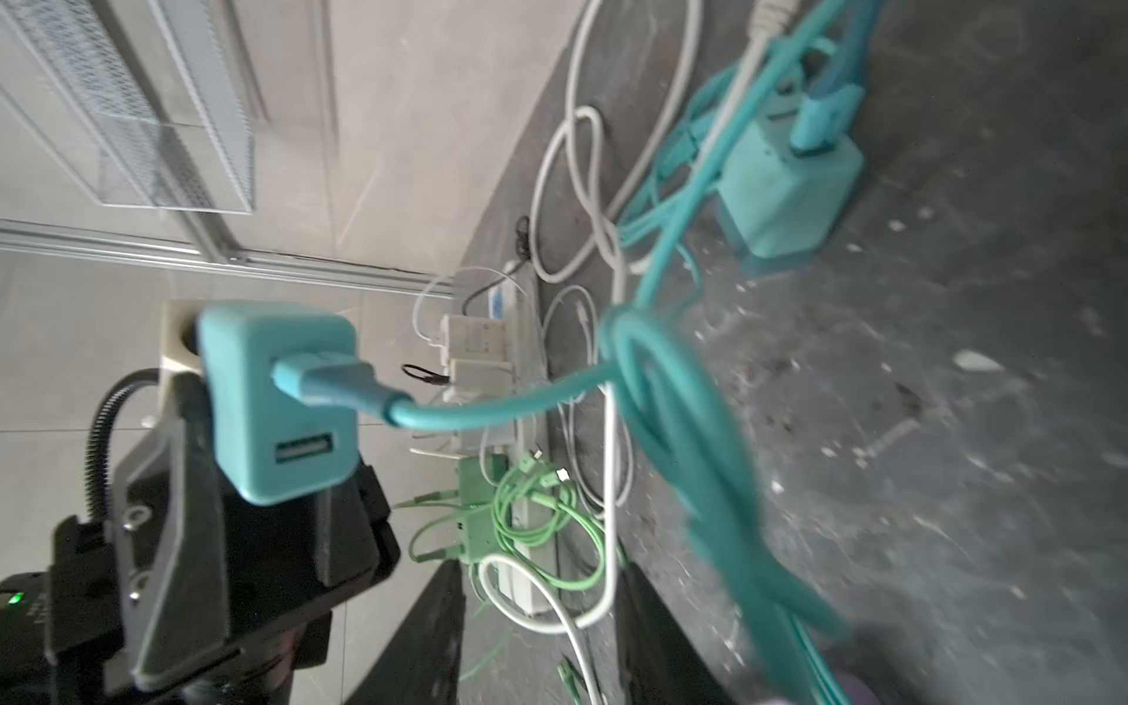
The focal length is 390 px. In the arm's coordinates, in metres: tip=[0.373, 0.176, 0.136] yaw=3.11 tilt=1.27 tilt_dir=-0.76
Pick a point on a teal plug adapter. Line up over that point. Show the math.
Teal plug adapter: at (287, 451)
Where the gripper would land: (847, 533)
Offset right in the image ≈ -0.016 m
Offset up in the image ≈ 0.029 m
Image right, in the arm's axes = (cos(yaw), sin(yaw)) = (cos(3.11), sin(3.11)) = (-1.000, 0.032)
Image up, in the arm's axes = (-sin(yaw), cos(yaw)) = (-0.032, -1.000)
Move = offset right × image right + offset up × image up = -0.016 × (-1.000, 0.032) + 0.029 × (-0.032, -1.000) = (0.015, -0.030) m
New position = tip + move = (0.373, 0.176) + (0.015, -0.030) = (0.388, 0.146) m
Distance to move = √(0.015² + (-0.030)²) = 0.034 m
Lined up before the move (within 0.02 m)? 0.034 ≥ 0.02, so no
